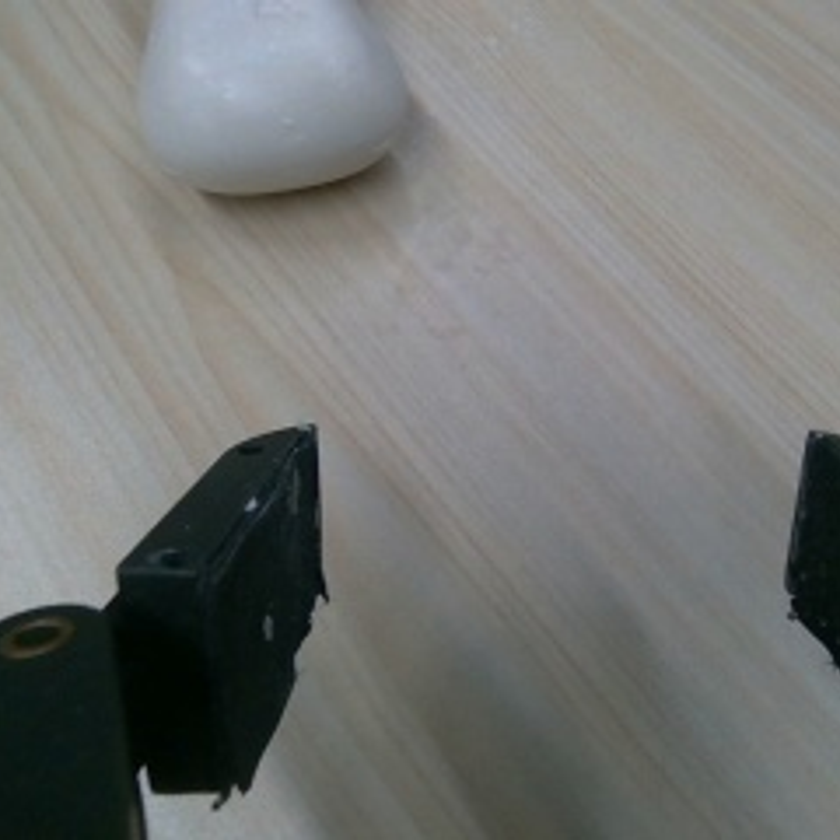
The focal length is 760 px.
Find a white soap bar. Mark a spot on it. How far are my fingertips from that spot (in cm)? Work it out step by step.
Where the fingertips would meet: at (542, 463), depth ≈ 11.2 cm
White soap bar: at (274, 99), depth ≈ 13.7 cm
Forward = object depth - fingertip depth = 13.7 - 11.2 = 2.5 cm
Right of the fingertips ≈ -4.6 cm
Down from the fingertips ≈ -6.4 cm
Straight-line distance = √(forward² + right² + down²) = √(2.5² + (-4.6)² + (-6.4)²) = 8.3 cm
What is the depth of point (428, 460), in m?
0.143
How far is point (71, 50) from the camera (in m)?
0.171
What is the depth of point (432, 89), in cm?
17.5
